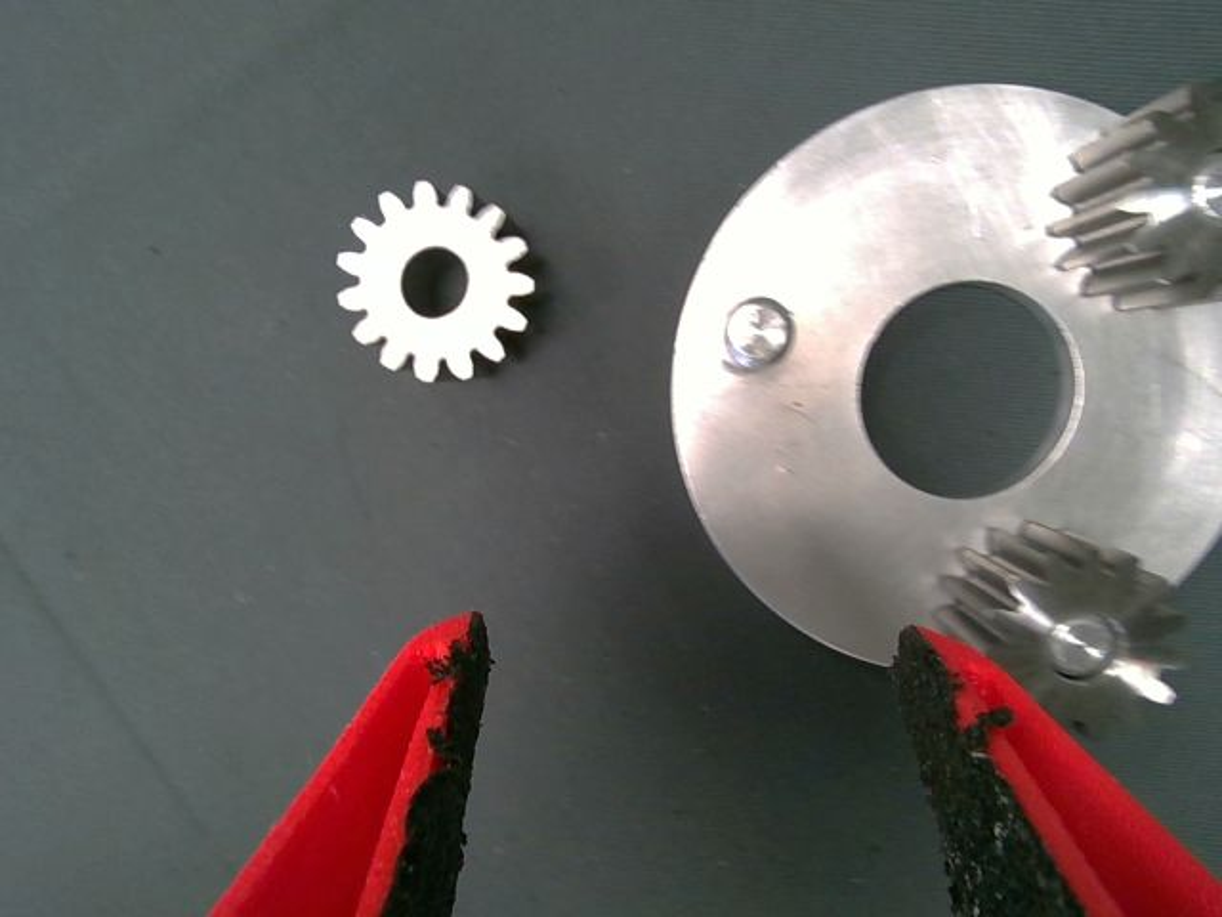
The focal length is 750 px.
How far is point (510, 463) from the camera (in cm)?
18.2
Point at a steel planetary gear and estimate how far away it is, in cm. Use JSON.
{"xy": [422, 228], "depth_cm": 15.6}
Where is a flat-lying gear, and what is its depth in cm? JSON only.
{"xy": [1066, 610], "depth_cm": 14.6}
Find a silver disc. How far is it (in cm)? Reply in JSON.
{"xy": [919, 195], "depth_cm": 16.7}
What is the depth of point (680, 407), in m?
0.174
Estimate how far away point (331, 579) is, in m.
0.187
